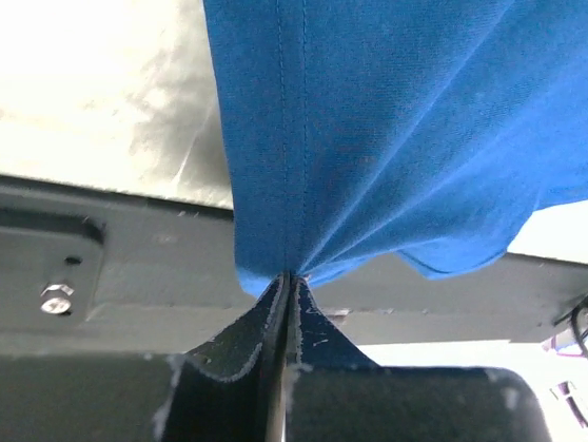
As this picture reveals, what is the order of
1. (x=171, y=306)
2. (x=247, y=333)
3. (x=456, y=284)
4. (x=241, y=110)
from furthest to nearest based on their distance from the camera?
(x=456, y=284), (x=171, y=306), (x=241, y=110), (x=247, y=333)

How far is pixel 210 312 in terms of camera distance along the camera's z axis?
0.752 feet

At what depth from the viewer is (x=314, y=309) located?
10.8 cm

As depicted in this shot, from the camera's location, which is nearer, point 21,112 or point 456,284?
point 21,112

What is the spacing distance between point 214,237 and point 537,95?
0.147 m

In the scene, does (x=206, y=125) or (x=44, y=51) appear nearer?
(x=44, y=51)

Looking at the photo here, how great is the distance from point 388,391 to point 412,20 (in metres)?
0.127

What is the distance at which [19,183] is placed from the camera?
145 mm

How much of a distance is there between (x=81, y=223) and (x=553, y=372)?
0.687 meters

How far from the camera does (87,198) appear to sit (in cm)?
15.5

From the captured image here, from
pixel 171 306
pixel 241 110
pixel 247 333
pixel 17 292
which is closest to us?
pixel 247 333

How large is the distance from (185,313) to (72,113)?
127mm

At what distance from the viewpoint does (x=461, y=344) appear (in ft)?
1.268

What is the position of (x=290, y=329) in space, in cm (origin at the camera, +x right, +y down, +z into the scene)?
(-0.1, 2.5, 9.5)

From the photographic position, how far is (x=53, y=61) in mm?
118

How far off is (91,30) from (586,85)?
0.612ft

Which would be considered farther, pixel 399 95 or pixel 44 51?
pixel 399 95

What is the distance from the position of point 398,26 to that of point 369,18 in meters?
0.010

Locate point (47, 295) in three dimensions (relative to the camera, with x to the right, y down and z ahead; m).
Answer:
(-0.109, 0.033, 0.183)

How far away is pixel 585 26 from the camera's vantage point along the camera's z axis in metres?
0.147

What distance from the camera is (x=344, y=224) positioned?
6.73 inches

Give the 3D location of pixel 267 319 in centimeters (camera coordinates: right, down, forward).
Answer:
(-0.6, 2.4, 10.0)

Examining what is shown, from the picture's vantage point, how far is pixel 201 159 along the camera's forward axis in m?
0.155
